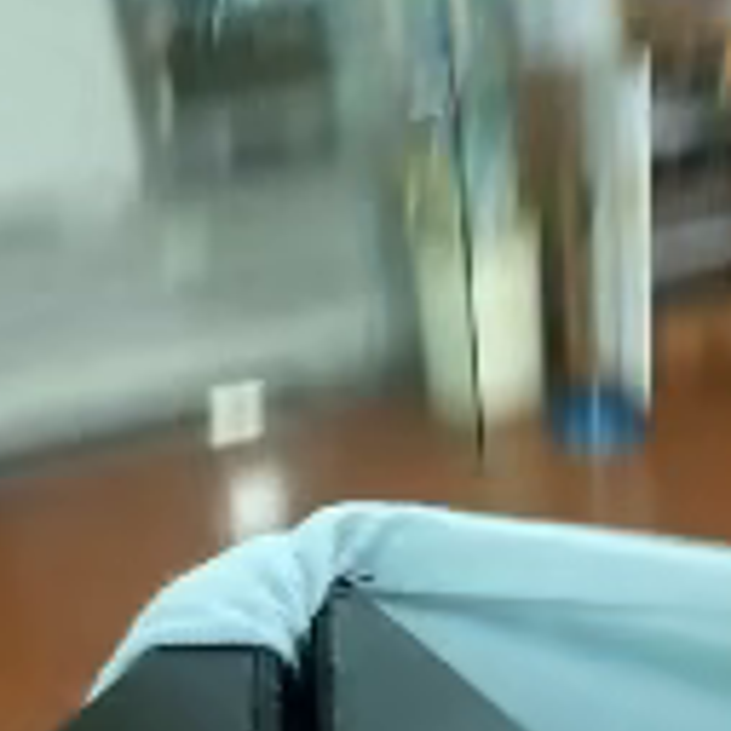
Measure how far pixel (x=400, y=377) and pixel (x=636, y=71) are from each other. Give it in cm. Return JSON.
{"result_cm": 69}
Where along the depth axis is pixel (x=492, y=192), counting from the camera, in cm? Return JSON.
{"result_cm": 235}
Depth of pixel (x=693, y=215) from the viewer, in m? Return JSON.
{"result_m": 2.49}
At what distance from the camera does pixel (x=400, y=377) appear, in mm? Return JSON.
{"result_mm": 2580}
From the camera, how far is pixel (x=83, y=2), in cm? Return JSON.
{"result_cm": 216}
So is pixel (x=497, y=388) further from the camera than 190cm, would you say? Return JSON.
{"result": true}
